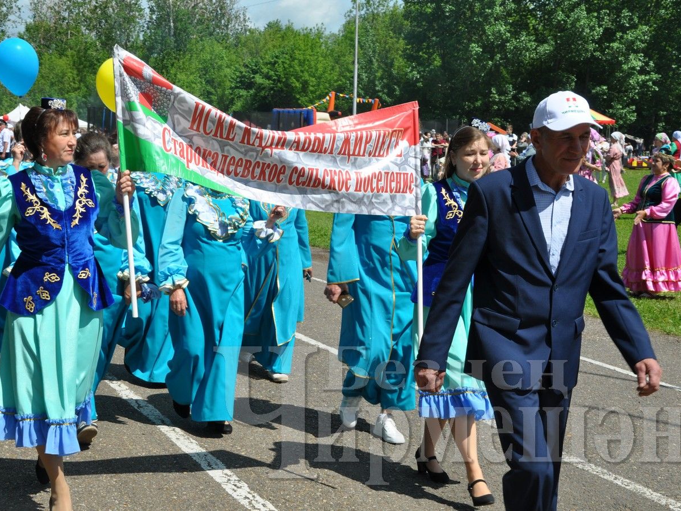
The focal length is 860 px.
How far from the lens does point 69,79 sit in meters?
55.5

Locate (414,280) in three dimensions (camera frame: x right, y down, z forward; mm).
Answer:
(469, 157, 5477)

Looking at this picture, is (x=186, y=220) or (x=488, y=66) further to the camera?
(x=488, y=66)

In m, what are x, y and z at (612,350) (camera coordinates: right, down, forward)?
(2.61, 0.91, 8.31)

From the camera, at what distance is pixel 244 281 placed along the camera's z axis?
24.0 feet

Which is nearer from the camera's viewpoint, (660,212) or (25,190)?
(25,190)

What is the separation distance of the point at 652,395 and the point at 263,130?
3.86 m

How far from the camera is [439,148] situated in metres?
32.5

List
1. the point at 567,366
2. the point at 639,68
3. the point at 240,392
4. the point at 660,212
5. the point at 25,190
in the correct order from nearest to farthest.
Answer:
the point at 567,366 < the point at 25,190 < the point at 240,392 < the point at 660,212 < the point at 639,68

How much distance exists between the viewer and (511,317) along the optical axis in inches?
128

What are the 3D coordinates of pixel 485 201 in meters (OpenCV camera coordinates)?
(0.55, -0.20, 3.30)

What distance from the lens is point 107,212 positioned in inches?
180

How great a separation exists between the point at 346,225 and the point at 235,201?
724 millimetres

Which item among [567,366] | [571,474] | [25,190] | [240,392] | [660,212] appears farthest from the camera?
[660,212]

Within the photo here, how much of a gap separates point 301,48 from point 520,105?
14.6 metres

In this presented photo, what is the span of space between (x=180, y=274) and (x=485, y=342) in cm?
242

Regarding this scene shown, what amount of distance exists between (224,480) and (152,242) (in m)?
2.31

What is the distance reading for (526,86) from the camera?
5084cm

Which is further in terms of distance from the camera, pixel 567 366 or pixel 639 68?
pixel 639 68

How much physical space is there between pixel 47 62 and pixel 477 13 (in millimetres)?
27699

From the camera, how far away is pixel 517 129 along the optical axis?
50392 millimetres

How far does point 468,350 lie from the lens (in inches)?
133

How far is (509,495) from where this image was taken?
10.8 feet
